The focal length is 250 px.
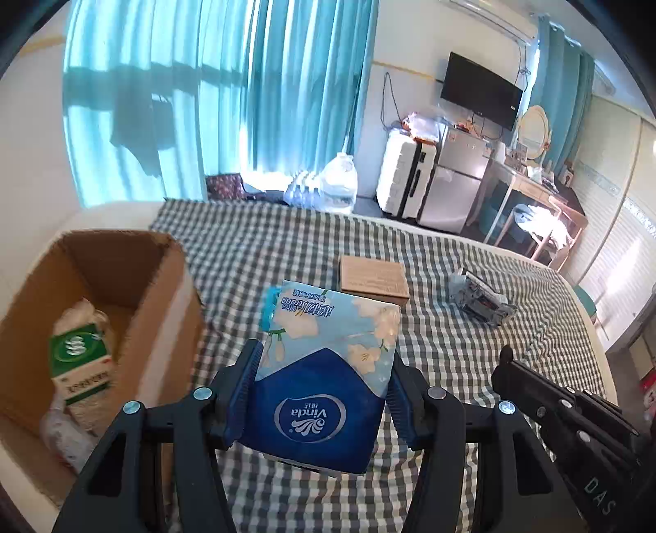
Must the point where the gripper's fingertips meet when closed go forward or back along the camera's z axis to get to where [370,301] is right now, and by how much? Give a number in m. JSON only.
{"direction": "back", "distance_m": 0.031}

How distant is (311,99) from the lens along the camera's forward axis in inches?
62.69

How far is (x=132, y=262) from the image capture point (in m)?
0.23

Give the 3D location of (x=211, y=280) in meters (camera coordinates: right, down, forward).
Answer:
(-0.165, 0.000, 0.364)

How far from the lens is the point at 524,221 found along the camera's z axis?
49.93 inches

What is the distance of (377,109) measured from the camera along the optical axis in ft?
5.10

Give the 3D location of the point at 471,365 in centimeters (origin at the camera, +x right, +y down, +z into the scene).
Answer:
(22.6, 12.6, 30.9)

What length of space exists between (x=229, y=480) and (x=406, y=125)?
1898 mm

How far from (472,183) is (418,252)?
152.9 cm

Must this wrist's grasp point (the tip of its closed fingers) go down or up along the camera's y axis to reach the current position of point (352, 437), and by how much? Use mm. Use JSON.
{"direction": "down", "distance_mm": 22}

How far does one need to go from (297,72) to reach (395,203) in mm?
1281

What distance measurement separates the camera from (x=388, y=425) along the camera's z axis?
25.2 cm

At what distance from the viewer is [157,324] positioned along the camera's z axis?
185 mm

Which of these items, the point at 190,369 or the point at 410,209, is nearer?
the point at 190,369

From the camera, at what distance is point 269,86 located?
4.973ft

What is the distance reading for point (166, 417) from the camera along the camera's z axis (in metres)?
0.06

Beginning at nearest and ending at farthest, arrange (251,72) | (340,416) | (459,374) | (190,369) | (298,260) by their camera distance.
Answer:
1. (340,416)
2. (190,369)
3. (459,374)
4. (298,260)
5. (251,72)

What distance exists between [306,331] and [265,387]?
27 mm

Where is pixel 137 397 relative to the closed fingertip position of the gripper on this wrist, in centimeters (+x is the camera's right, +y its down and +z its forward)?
(-14.0, 5.5, 1.1)

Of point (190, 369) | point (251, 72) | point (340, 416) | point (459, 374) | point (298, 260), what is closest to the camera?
point (340, 416)

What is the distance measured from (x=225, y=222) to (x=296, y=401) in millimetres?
438

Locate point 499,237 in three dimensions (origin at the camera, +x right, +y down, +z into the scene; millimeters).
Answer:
(1407, -335, 1570)

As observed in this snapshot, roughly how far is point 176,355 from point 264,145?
2.07 metres

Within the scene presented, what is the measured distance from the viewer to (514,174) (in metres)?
1.30

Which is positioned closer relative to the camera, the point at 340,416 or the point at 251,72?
the point at 340,416

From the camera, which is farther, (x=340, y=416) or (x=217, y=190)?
(x=217, y=190)

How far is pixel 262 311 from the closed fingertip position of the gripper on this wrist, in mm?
227
